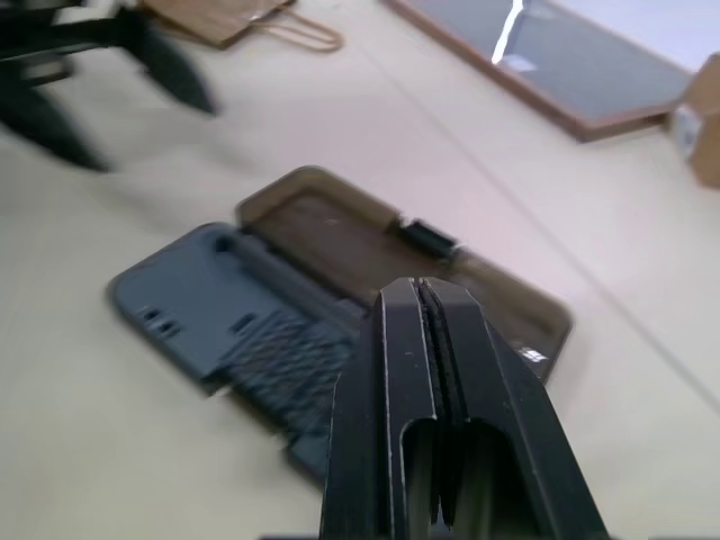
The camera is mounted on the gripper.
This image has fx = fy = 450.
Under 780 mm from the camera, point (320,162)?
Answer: Yes.
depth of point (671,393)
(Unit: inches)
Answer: ~9.8 in.
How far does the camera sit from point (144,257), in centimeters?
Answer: ~25.7 cm.
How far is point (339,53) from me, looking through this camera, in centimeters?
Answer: ~48.5 cm.
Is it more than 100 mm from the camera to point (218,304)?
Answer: Yes.
